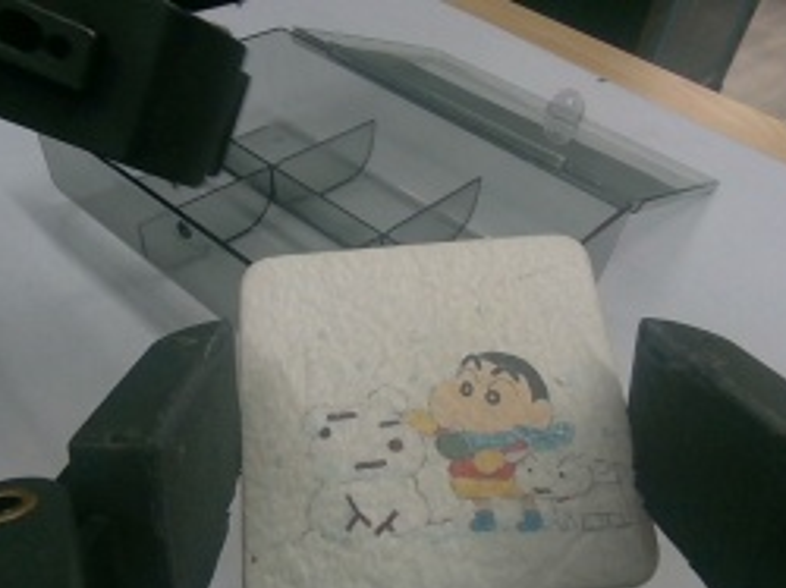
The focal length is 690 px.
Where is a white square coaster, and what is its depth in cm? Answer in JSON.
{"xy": [438, 495], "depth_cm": 8.5}
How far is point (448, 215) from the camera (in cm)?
27.0
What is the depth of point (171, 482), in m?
0.068
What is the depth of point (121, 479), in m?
0.065
